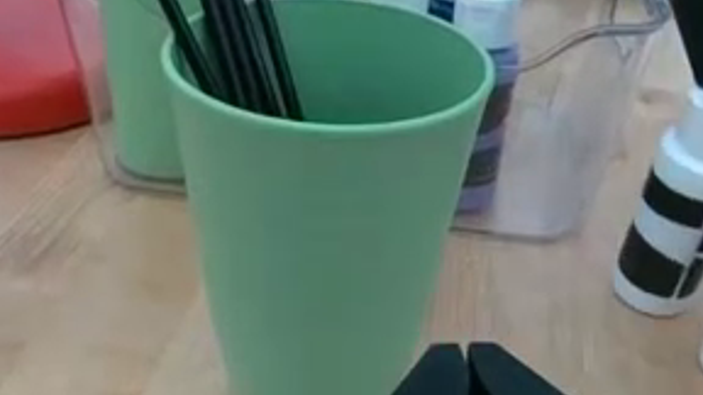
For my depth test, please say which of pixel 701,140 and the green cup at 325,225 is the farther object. pixel 701,140
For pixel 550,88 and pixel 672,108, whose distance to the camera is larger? pixel 672,108
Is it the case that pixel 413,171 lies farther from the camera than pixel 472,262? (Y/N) N
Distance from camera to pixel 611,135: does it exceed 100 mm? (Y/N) Y
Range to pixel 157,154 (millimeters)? 367 mm
